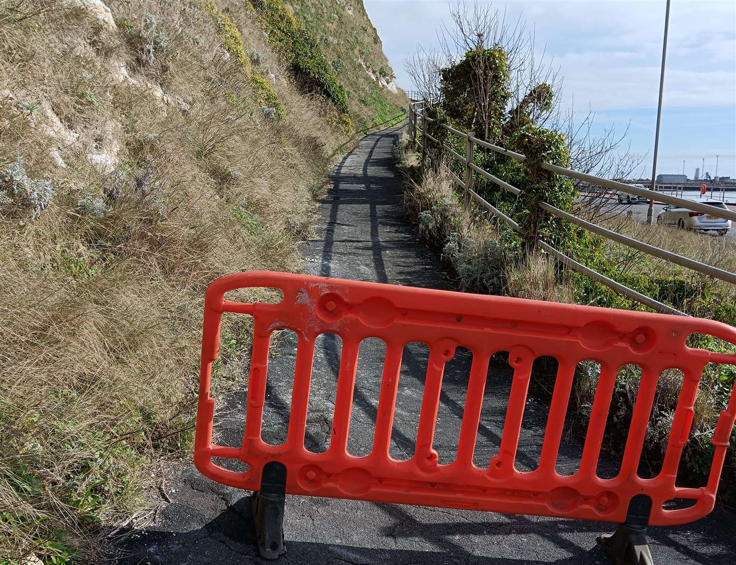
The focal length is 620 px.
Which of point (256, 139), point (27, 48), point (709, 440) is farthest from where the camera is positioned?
point (256, 139)

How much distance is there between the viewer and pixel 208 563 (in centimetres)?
286

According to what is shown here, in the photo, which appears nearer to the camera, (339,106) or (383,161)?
(383,161)

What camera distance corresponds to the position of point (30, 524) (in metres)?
2.59

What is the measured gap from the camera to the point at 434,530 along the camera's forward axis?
130 inches

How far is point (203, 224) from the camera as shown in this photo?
603cm

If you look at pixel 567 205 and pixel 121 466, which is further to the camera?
pixel 567 205

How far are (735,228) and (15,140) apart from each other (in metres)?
28.4

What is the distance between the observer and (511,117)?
12.9 meters

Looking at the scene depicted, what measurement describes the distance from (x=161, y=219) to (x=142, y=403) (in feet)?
8.15

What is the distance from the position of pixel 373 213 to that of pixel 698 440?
843cm

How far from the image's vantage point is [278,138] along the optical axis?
39.5 ft

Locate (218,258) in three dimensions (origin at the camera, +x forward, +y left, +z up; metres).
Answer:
(5.76, 1.39, 0.23)

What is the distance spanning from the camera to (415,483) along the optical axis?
10.2 ft

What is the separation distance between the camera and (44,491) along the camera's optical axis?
8.95 ft

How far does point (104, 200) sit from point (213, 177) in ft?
8.32

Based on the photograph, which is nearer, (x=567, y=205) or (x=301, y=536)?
(x=301, y=536)

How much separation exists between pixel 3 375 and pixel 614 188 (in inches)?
194

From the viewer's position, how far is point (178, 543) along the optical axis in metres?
2.96

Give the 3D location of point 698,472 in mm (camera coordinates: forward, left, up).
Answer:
(3795, -2018, -1157)

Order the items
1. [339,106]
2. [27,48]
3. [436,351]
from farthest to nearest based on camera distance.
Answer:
[339,106]
[27,48]
[436,351]

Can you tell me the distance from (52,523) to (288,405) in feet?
6.49

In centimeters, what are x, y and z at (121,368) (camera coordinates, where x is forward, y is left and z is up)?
(372, 148, -52)
